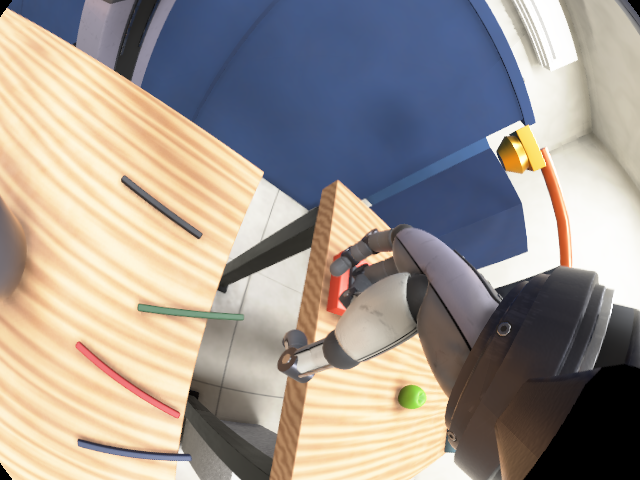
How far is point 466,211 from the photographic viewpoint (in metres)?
0.908

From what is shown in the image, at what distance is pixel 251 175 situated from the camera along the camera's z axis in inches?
14.24

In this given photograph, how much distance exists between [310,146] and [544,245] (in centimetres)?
257.8

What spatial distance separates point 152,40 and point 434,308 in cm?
86.7

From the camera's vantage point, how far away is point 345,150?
117.1 cm

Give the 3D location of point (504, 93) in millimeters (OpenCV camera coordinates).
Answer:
(850, -675, 693)

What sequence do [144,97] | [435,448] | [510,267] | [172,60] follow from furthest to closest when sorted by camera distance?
1. [510,267]
2. [172,60]
3. [435,448]
4. [144,97]

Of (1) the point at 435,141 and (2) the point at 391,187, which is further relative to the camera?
(2) the point at 391,187

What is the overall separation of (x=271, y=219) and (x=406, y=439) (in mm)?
1238

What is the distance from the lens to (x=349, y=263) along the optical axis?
165mm

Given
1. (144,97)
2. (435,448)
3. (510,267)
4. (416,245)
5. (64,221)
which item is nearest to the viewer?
(416,245)

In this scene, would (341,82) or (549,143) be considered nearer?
(341,82)

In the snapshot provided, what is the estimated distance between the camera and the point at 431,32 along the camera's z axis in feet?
1.940

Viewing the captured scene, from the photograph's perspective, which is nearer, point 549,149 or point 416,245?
point 416,245

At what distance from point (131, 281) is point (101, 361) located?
0.093 metres

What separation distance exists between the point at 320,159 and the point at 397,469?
1337 mm

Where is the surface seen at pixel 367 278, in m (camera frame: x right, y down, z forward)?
(0.030, 0.024, 0.145)

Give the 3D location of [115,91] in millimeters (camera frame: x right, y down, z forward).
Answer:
(-312, -227, 209)

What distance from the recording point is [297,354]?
10.0 cm

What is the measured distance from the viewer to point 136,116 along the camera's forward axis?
9.21 inches

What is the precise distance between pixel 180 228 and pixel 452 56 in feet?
3.627

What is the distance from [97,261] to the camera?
0.168 m

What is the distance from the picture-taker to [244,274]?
821mm
